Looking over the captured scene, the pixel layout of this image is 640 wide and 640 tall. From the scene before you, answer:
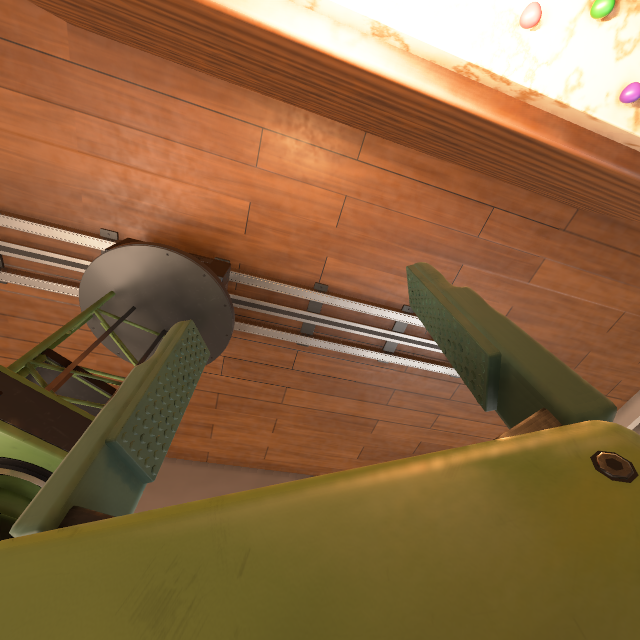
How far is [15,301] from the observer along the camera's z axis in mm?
1219

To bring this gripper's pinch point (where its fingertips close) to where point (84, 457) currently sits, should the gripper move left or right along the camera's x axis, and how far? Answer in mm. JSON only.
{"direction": "left", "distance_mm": 54}

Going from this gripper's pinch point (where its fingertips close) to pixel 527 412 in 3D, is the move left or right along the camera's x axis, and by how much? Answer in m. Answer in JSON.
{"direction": "right", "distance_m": 0.059}

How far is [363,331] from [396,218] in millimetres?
504

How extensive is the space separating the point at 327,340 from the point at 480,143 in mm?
948

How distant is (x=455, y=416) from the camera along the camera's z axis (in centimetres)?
171.9

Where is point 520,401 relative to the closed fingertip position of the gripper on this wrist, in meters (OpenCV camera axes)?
(0.058, 0.024, -0.073)

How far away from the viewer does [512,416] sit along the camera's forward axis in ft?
0.258

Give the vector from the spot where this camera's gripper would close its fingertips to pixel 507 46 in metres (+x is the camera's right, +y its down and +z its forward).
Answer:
(0.219, -0.303, 0.185)

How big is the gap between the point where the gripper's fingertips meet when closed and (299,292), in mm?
1091

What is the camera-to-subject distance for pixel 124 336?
1033 mm

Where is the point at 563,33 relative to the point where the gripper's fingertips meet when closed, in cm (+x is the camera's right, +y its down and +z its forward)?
(27.9, -31.5, 18.2)

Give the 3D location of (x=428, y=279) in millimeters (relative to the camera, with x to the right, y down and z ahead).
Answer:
(44, -16, 120)

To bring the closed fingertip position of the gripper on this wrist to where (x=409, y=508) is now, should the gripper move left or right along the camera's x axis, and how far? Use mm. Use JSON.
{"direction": "right", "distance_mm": 21}

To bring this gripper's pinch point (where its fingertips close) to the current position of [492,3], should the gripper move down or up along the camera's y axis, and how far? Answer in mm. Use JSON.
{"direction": "up", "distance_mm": 332}

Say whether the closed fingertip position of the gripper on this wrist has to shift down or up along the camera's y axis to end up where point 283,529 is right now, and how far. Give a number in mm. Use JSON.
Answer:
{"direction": "down", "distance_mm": 33}

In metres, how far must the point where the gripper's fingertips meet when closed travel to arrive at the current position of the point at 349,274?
1.122

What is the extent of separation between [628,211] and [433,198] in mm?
538

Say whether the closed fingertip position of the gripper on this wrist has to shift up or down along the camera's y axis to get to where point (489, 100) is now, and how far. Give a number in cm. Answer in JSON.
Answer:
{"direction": "up", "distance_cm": 29.1}

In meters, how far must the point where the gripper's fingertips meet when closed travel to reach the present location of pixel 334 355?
1.319
